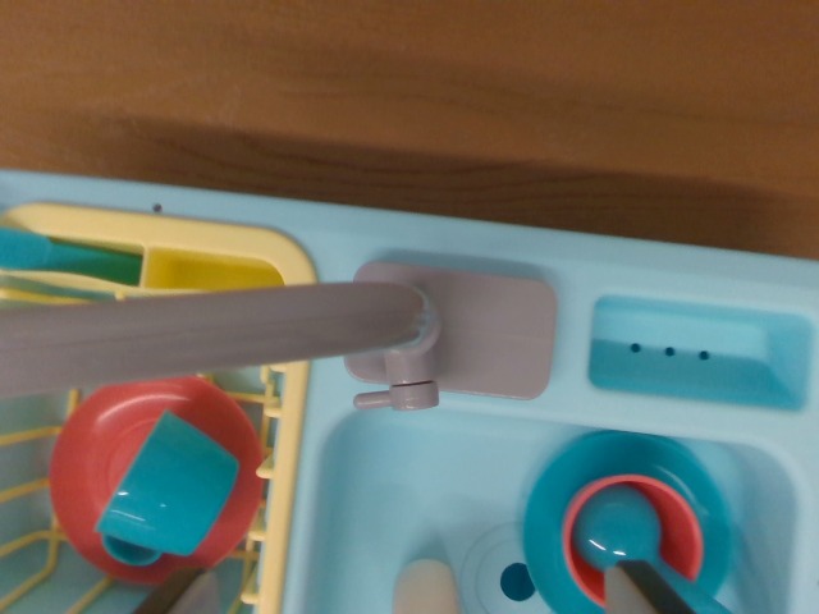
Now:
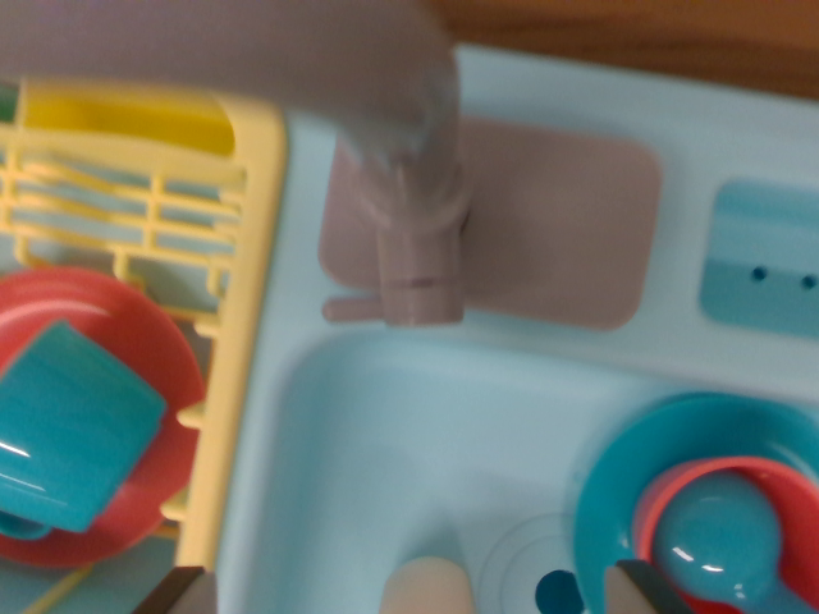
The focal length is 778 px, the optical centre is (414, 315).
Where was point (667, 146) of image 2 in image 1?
[561, 278]
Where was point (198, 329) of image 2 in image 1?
[266, 412]
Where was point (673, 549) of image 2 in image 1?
[589, 541]
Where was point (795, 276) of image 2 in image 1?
[659, 349]
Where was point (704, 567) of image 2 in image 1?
[614, 552]
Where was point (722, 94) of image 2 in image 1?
[593, 243]
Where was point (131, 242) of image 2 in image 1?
hidden
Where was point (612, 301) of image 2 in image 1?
[531, 381]
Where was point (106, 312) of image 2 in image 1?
[188, 399]
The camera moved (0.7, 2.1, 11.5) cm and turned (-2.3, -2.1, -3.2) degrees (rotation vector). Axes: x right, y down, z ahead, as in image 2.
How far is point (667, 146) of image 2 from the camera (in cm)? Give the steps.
In image 1: (561, 278)
Lens distortion: small
Corrected for the turn = (561, 278) rotated by (2.3, 2.1, 3.2) degrees = (594, 255)
Shift in y = 255 − 146 = 109 px
Pixels from centre = 255 − 315 = -60 px
Depth = (focal length × move down − pixels from centre × move ahead) ÷ shift = (778 × 2.1 − (-60) × 11.5) ÷ 109 = (1633.8 − (-690)) ÷ 109 = 2323.8 ÷ 109 = 21.3 cm
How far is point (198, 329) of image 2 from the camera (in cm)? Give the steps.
In image 1: (266, 412)
Lens distortion: small
Corrected for the turn = (266, 412) rotated by (2.3, 2.1, 3.2) degrees = (292, 372)
Shift in x = 292 − 198 = 94 px
Pixels from centre = 292 − 414 = -122 px
Depth = (focal length × move right − pixels from centre × move ahead) ÷ shift = (778 × 0.7 − (-122) × 11.5) ÷ 94 = (544.6 − (-1403)) ÷ 94 = 1947.6 ÷ 94 = 20.7 cm
